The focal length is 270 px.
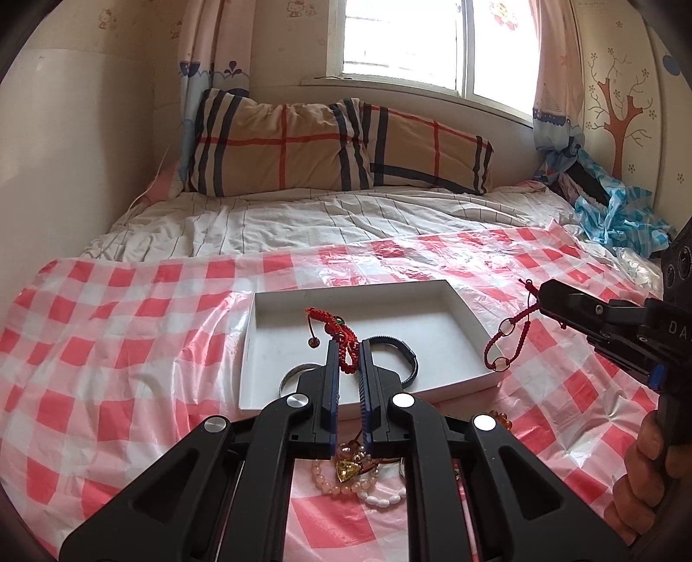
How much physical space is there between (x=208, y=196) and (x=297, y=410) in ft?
2.998

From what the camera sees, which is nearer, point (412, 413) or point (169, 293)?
point (412, 413)

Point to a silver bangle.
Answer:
[292,374]

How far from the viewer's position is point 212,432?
0.201ft

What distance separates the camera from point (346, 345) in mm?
131

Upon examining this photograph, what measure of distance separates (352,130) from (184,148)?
1.939 feet

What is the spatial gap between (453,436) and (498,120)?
55.60 inches

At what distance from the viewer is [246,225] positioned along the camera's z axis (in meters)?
0.655

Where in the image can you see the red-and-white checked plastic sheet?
(108, 346)

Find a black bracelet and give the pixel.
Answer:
(407, 355)

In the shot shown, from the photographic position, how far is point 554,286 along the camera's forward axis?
118 millimetres

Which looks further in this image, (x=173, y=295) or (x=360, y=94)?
(x=360, y=94)

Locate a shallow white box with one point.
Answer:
[469,320]

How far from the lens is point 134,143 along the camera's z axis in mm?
698

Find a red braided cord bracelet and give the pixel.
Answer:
[342,335]

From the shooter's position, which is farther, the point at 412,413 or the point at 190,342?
the point at 190,342

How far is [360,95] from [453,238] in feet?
2.386

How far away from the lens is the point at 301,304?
37.2 centimetres

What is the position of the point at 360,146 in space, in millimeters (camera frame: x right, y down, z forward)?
(60, -484, 866)

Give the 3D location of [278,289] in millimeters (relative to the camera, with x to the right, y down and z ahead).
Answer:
(-111, 13, 446)

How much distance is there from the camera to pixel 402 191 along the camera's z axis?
2.740 ft

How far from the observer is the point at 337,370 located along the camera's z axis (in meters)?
0.099
